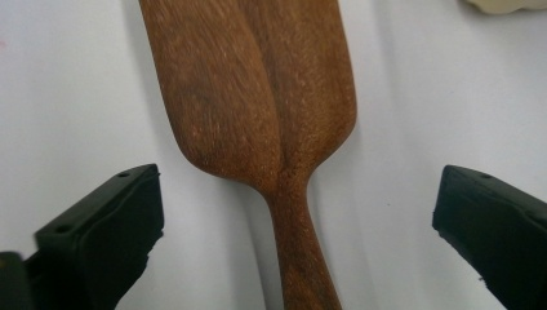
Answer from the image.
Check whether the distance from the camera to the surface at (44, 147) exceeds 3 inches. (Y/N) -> Y
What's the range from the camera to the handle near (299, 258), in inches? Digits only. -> 4.9
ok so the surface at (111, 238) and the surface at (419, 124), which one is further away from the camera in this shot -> surface at (419, 124)
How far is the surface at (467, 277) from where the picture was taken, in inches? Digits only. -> 6.0
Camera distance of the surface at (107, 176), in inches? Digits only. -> 5.7
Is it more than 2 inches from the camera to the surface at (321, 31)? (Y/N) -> Y
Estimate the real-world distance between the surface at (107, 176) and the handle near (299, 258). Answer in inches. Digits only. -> 4.2
